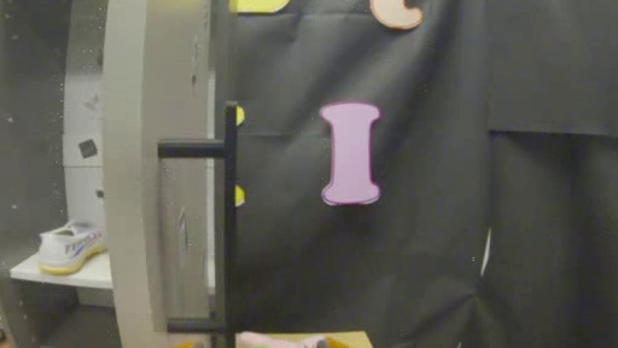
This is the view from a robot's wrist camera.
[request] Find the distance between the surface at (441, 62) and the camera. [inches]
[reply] 39.7in.
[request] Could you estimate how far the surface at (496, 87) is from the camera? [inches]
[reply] 37.6in.
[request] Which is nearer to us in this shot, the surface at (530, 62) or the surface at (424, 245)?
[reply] The surface at (530, 62).
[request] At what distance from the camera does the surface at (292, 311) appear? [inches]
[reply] 41.4in.
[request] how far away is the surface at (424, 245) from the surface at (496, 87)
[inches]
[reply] 21.4in.
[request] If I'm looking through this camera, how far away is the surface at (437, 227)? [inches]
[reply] 41.3in.
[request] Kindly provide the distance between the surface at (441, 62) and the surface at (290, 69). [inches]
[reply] 16.8in.
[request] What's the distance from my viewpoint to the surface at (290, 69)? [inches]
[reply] 38.1in.
